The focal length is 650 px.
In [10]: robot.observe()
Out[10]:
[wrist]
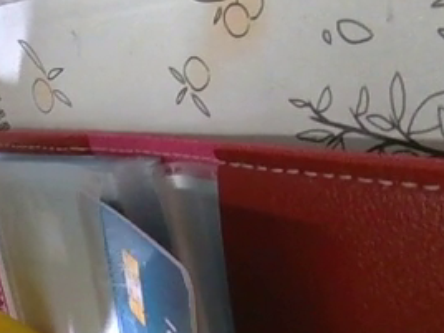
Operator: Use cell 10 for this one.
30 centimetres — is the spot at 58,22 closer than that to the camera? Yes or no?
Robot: yes
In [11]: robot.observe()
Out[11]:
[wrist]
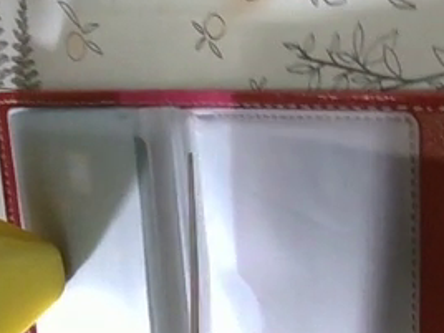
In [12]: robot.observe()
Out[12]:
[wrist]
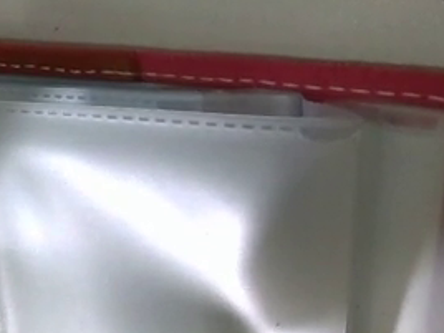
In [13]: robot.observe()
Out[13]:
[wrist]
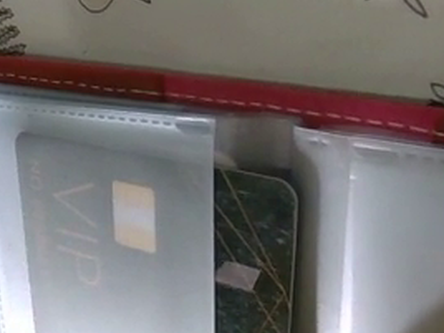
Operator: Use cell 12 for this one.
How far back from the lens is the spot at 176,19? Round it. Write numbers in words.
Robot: nine centimetres
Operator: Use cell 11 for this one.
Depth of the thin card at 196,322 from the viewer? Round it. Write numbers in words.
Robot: sixteen centimetres
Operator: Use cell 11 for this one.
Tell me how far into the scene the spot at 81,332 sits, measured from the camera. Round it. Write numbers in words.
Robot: nineteen centimetres
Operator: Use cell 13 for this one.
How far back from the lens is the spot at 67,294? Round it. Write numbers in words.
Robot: twelve centimetres
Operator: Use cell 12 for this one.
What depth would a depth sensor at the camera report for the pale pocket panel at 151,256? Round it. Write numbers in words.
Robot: ten centimetres
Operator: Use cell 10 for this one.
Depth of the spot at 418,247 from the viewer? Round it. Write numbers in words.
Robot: eight centimetres
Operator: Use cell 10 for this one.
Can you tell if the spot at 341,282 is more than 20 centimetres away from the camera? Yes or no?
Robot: no
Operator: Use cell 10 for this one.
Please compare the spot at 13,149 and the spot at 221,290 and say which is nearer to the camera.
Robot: the spot at 221,290
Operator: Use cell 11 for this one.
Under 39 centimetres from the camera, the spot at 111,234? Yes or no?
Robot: yes
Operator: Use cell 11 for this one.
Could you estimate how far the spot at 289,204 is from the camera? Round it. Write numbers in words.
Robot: fourteen centimetres
